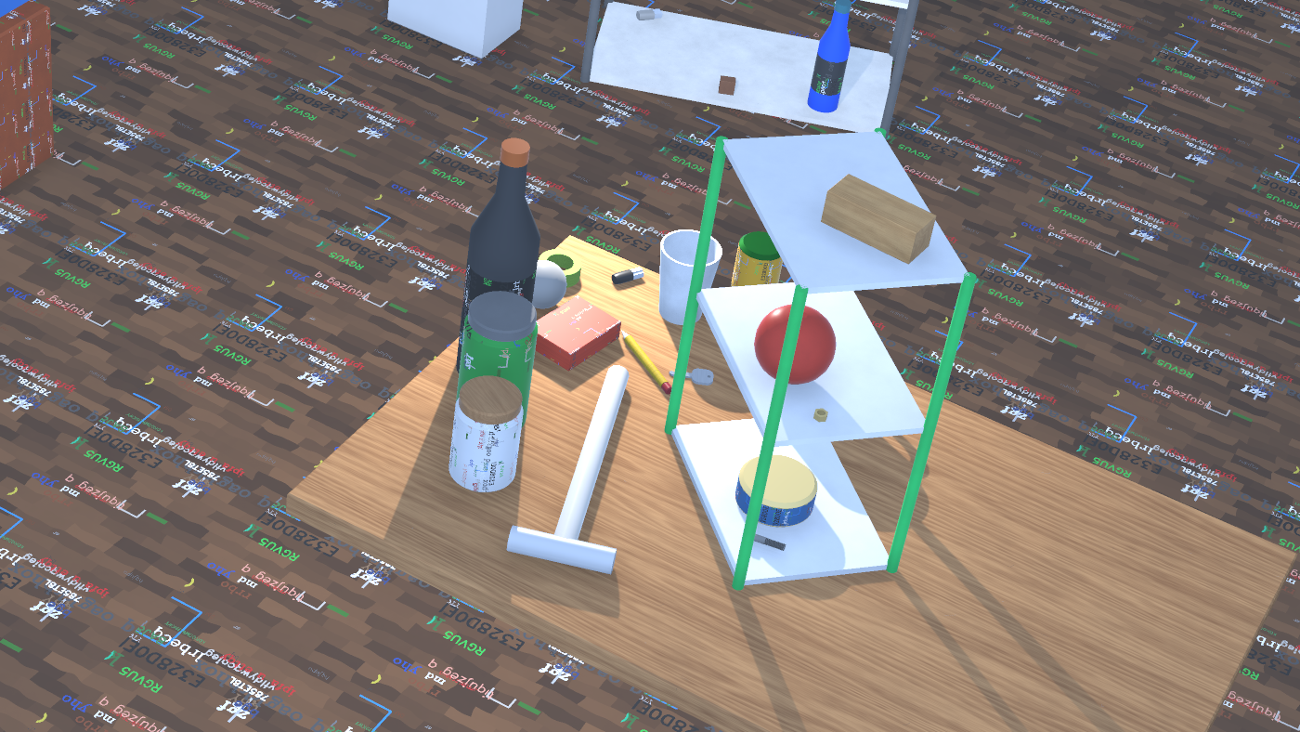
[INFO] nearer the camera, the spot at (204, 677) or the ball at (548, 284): The ball at (548, 284)
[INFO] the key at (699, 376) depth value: 276 cm
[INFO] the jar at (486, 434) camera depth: 250 cm
